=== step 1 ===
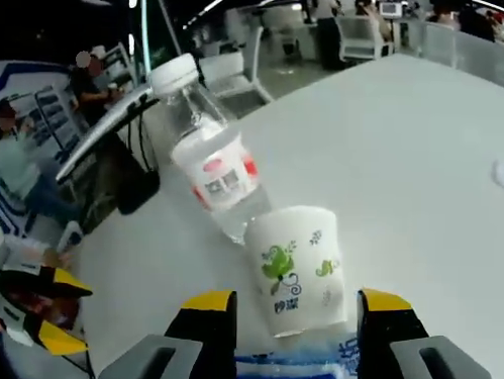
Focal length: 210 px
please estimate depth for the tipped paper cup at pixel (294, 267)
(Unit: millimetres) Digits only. 119
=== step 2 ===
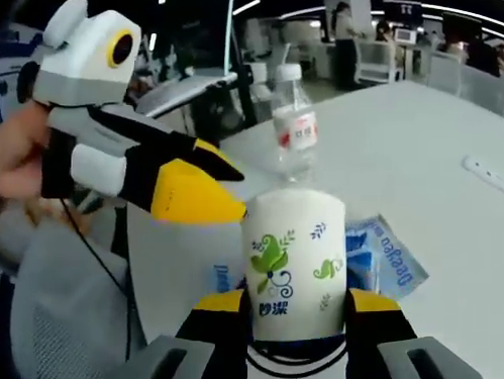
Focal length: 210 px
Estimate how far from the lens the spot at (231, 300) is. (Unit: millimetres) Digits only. 94
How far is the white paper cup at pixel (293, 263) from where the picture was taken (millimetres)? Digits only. 99
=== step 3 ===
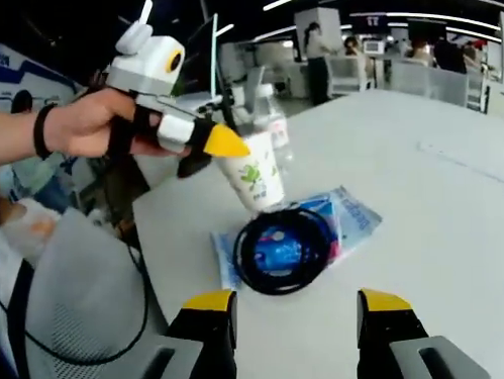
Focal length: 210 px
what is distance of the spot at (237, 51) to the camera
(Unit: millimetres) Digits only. 4072
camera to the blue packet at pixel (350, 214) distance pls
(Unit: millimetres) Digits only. 261
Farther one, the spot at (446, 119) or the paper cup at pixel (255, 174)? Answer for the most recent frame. spot at (446, 119)
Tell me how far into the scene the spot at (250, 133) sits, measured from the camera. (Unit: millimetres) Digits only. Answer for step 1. 375
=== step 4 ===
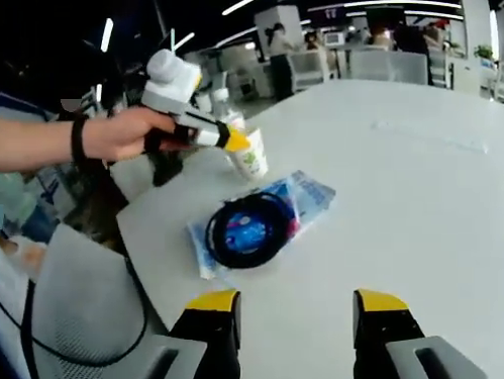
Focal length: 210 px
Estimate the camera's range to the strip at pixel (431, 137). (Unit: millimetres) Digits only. 341
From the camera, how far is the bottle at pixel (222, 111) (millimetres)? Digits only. 396
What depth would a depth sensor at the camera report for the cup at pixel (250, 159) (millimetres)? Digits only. 363
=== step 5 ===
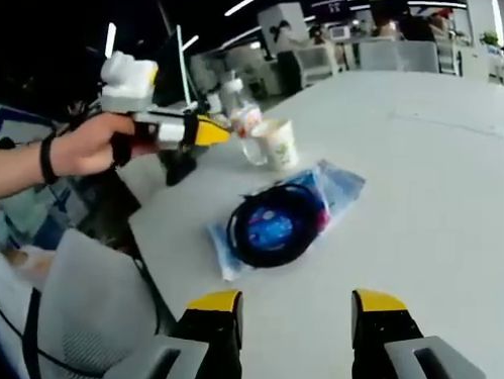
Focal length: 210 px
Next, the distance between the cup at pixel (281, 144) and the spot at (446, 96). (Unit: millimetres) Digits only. 550
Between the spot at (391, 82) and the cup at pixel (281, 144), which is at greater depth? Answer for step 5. spot at (391, 82)
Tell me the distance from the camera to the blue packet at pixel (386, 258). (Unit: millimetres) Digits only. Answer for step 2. 177
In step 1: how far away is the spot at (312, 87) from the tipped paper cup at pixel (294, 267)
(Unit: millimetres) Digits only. 465
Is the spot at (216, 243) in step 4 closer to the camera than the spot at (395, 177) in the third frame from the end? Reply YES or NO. YES
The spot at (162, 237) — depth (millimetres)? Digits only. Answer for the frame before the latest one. 373
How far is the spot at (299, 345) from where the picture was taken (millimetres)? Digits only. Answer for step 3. 164
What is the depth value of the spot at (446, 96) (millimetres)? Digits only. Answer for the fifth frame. 391
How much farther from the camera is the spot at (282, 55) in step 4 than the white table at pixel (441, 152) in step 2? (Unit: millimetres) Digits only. 2625
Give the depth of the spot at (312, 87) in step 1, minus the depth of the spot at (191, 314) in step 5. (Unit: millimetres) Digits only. 384
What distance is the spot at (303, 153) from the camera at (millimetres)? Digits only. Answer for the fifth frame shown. 410
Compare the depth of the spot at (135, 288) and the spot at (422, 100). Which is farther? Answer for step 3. spot at (422, 100)
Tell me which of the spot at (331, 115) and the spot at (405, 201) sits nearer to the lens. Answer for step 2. spot at (405, 201)
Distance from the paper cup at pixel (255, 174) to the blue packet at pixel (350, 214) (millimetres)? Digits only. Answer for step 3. 138
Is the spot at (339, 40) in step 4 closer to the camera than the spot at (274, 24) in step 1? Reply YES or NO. YES
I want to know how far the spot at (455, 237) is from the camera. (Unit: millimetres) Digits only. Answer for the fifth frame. 149
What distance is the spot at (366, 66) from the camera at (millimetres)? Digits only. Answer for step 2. 1916
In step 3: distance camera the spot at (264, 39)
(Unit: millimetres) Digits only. 3785
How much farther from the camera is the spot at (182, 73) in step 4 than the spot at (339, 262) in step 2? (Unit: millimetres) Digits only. 121
